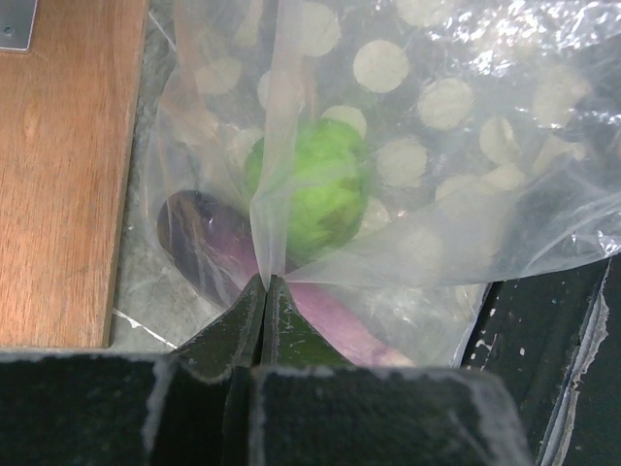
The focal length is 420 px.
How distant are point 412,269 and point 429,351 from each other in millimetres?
51

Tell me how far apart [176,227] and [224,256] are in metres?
0.037

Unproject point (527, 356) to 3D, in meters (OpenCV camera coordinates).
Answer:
(0.136, 0.078, 0.268)

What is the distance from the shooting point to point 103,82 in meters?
0.246

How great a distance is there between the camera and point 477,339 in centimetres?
26.5

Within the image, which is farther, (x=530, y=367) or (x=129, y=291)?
(x=530, y=367)

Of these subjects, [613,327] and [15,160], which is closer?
[15,160]

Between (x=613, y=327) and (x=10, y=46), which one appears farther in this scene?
(x=613, y=327)

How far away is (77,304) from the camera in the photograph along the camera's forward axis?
210 mm

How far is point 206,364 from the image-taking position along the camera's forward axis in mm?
72

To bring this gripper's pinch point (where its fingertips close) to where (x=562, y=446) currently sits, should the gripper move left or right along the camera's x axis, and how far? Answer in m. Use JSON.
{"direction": "right", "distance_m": 0.163}

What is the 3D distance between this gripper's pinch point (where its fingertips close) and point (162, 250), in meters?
0.116

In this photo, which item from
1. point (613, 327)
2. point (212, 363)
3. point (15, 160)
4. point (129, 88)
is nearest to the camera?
point (212, 363)

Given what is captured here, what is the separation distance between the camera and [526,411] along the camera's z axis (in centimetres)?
25.8

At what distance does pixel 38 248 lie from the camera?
214mm

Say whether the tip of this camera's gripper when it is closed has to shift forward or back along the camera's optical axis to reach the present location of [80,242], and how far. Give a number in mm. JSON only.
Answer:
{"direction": "forward", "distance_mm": 70}

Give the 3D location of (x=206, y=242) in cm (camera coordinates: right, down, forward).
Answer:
(-5.9, 0.5, 23.4)

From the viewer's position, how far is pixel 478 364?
261mm

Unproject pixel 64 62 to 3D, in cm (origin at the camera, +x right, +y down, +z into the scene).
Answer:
(-14.9, -10.3, 24.4)

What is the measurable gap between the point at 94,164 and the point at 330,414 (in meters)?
0.242

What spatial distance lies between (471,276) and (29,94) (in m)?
0.289

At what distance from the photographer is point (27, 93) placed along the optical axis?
0.235 m

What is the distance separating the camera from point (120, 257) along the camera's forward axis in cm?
23.4

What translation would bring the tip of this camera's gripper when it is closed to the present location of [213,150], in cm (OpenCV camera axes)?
(-4.3, -6.6, 9.5)

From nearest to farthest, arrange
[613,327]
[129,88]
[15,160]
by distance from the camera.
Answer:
1. [15,160]
2. [129,88]
3. [613,327]

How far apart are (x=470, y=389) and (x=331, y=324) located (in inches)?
8.31

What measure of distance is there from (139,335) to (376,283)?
139 millimetres
